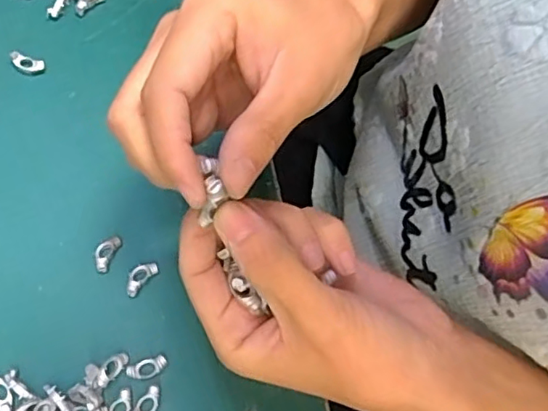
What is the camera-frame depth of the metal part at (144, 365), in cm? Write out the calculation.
Edges: (126, 375), (167, 361)
True span across the line of sight ≈ 2.2 cm
Span in pixels = √((167 - 126)² + (375 - 361)²) = 43 px
Focal length ≈ 580 px
Distance from the camera = focal length · true span / span in pixels = 580 · 2.2 / 43 = 29.7 cm
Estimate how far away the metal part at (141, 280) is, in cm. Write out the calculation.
Edges: (157, 263), (127, 294)
True span across the line of sight ≈ 2.3 cm
Span in pixels = √((157 - 127)² + (294 - 263)²) = 43 px
Distance from the camera = focal length · true span / span in pixels = 580 · 2.3 / 43 = 31.0 cm
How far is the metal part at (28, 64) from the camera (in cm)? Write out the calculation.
Edges: (9, 56), (46, 68)
True span across the line of sight ≈ 2.3 cm
Span in pixels = √((46 - 9)² + (68 - 56)²) = 39 px
Distance from the camera = focal length · true span / span in pixels = 580 · 2.3 / 39 = 34.2 cm
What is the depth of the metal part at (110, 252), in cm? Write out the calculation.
Edges: (117, 236), (97, 272)
True span across the line of sight ≈ 2.2 cm
Span in pixels = √((117 - 97)² + (272 - 236)²) = 41 px
Distance from the camera = focal length · true span / span in pixels = 580 · 2.2 / 41 = 31.1 cm
